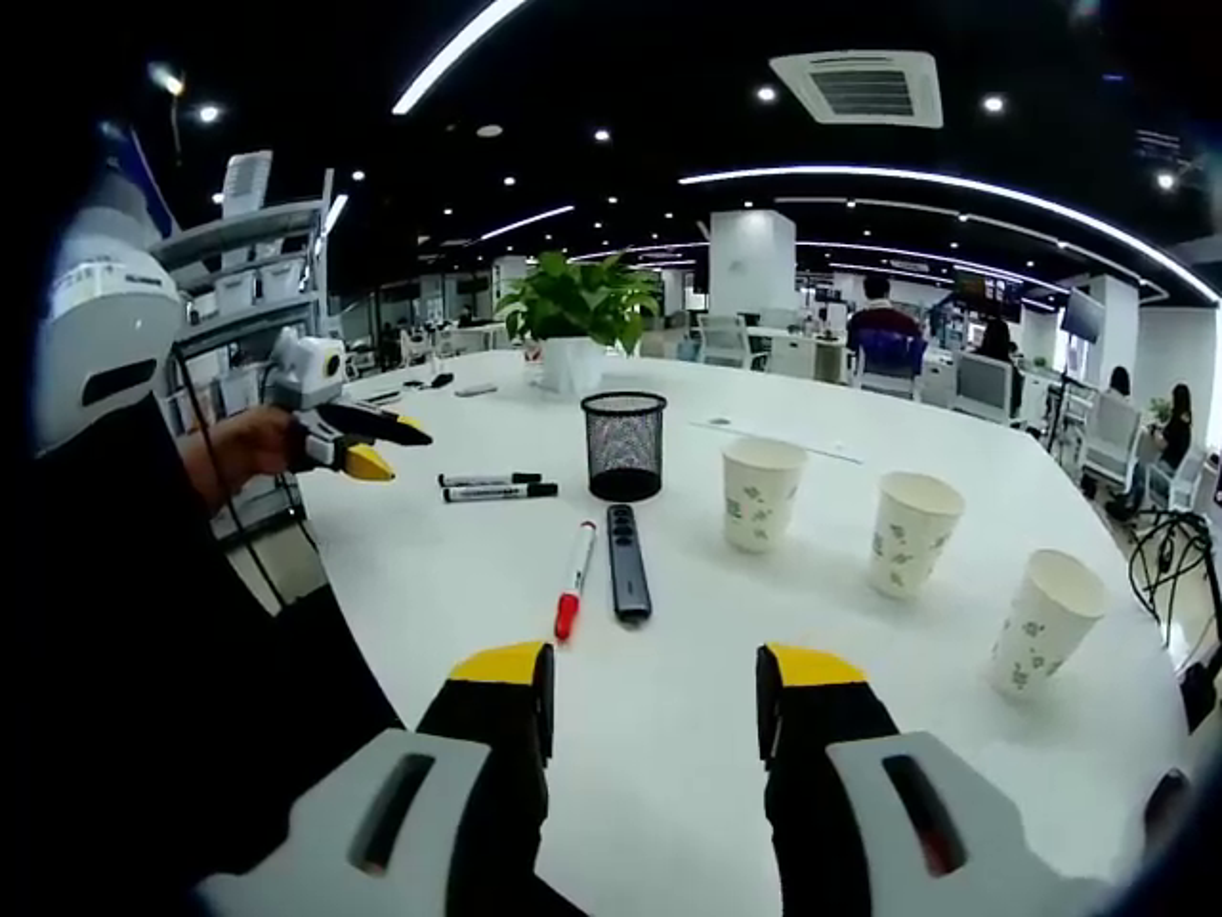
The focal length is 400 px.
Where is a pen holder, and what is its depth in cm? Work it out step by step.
Pixel: (621, 419)
Edges: (587, 447), (661, 447)
Size in pixels = 661 − 587 = 74 px
Actual size ≈ 7.6 cm
Distance = focal length × actual size / size in pixels = 400 × 7.6 / 74 = 41.1 cm
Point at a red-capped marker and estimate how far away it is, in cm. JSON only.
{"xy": [569, 600], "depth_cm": 25.7}
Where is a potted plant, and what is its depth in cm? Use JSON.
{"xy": [587, 306], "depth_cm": 79.8}
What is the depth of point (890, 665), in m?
0.202
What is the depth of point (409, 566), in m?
0.303
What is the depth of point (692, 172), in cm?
370.0
